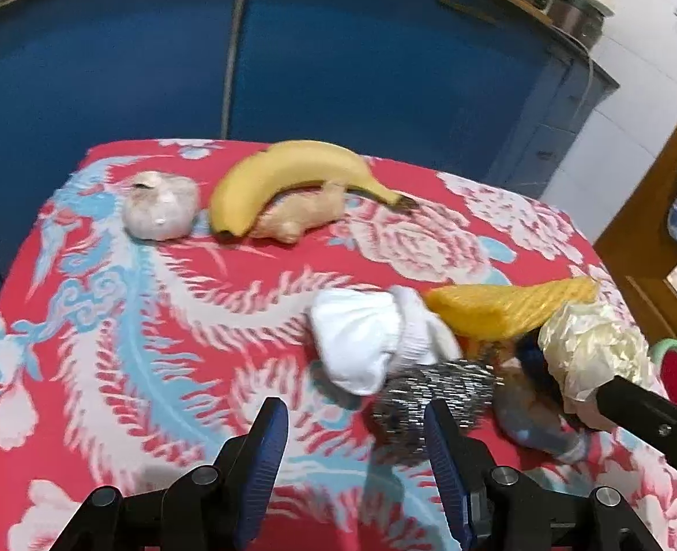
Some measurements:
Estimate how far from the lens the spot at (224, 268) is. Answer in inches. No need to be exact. 8 in
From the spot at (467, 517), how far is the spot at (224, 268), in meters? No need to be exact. 0.19 m
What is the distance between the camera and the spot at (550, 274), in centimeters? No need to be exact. 29 cm
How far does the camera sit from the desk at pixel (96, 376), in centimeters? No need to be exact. 15 cm
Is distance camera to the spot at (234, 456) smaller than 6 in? Yes
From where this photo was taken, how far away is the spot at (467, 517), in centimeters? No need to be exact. 6 cm
